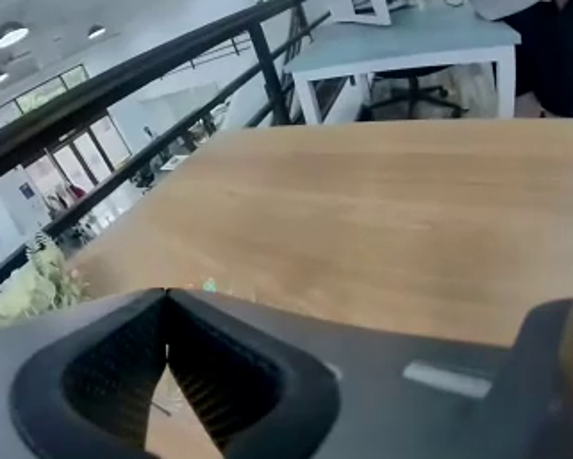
[request] Find the depth of point (284, 213). Answer in millimetres.
[reply] 384 mm
[request] How far from the camera would you say point (20, 136) is? Answer in millimetres.
[reply] 306 mm
[request] What distance is the white desk seen at (409, 38) from the camera at? Answer in millimetres.
[reply] 883 mm
[request] Camera distance of the plant seen at (29, 286)? Answer in millimetres.
[reply] 245 mm
[request] Which is further into the scene, point (356, 127) or point (295, 245)?
[reply] point (356, 127)
